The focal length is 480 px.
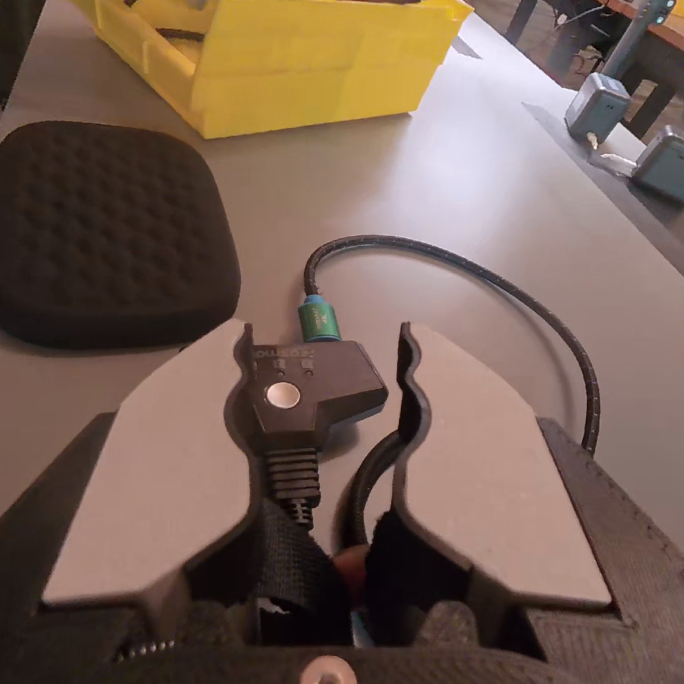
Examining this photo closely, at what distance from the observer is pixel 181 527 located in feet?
0.227

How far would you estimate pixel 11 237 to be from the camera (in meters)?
0.231

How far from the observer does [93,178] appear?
278mm

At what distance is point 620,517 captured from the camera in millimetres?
74

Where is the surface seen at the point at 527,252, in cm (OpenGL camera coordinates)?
(15.4, 7.3, -40.9)

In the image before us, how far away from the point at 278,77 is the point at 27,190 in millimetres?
205

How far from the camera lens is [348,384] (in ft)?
0.722

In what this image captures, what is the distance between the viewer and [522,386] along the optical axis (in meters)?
0.297

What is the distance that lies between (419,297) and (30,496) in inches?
10.95

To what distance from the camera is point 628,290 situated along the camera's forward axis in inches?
16.34

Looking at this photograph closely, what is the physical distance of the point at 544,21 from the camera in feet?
11.568

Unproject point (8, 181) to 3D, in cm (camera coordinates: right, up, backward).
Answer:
(-18.1, 8.5, -25.6)

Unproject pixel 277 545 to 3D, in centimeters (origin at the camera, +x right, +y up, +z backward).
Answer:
(-1.9, -5.8, -13.3)

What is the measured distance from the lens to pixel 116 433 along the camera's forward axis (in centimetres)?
8.6
